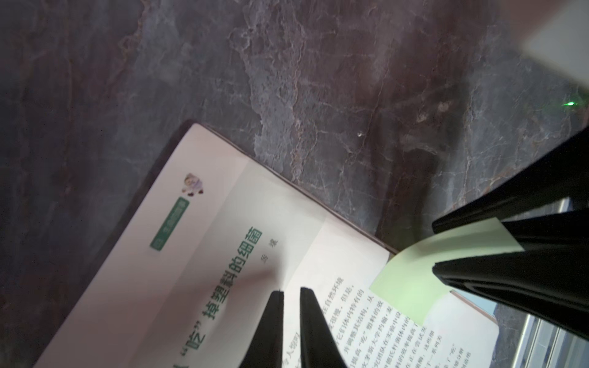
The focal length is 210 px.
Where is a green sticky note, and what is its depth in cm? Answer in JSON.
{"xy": [411, 287], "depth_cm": 13.6}
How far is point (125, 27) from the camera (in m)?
0.094
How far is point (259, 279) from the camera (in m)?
0.114
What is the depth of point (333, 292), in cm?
12.5
